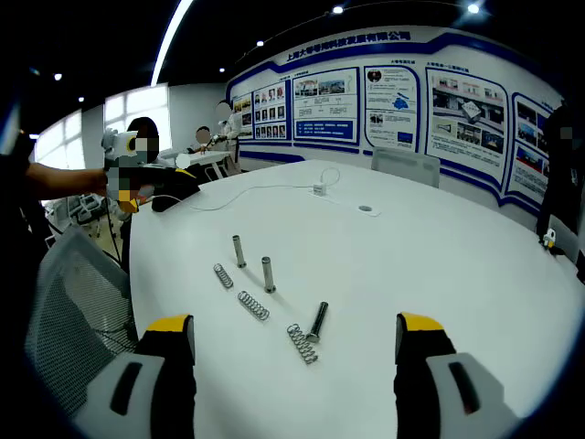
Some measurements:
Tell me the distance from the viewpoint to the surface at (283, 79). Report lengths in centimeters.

249.4 centimeters

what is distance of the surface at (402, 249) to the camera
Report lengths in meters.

0.352 meters

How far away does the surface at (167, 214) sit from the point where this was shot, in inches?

21.2 inches

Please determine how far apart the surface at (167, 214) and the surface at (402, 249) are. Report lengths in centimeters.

67.6 centimeters

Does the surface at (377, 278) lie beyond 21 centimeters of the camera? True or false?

True

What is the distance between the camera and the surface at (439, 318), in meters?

0.195 meters

